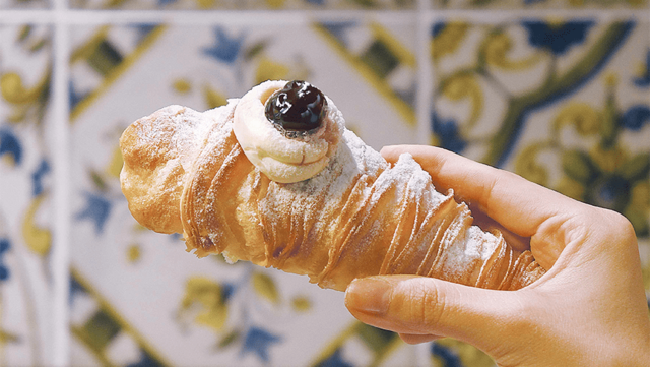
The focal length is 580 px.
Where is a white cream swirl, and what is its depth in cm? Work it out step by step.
Pixel: (279, 145)
Edge pixels: (234, 116), (329, 158)
Size in the image = sqrt((329 - 234)^2 + (158 - 116)^2) = 104 px
Actual size ≈ 3.6 cm
Distance = focal length * actual size / size in the image = 580 * 3.6 / 104 = 20.1 cm
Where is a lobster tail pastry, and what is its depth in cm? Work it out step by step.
Pixel: (304, 194)
Edge pixels: (121, 139), (541, 267)
Size in the image = sqrt((541 - 121)^2 + (267 - 139)^2) = 439 px
Actual size ≈ 15.8 cm
Distance = focal length * actual size / size in the image = 580 * 15.8 / 439 = 20.9 cm
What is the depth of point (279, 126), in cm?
19.7
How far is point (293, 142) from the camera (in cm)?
19.5
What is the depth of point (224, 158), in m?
0.205
